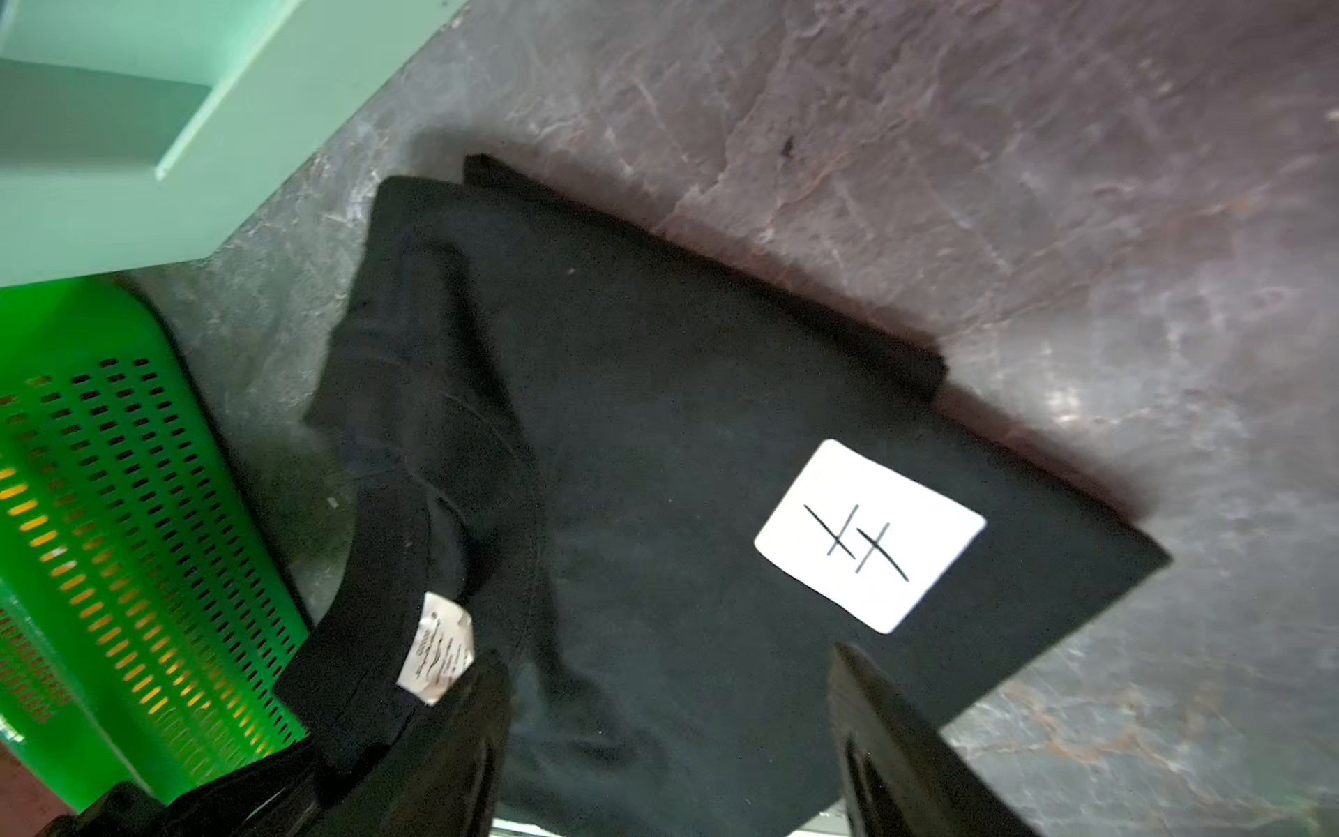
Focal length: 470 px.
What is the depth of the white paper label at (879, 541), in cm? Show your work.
Actual size ≈ 5.1 cm
Opposite edges: (792, 484), (937, 579)
Size in the image = √((937 − 792)² + (579 − 484)²) = 173 px
Depth = focal length × actual size / size in the image = 470 × 5.1 / 173 = 13.9 cm
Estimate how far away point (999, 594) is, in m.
0.141
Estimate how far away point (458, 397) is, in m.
0.162
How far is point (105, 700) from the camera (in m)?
0.211
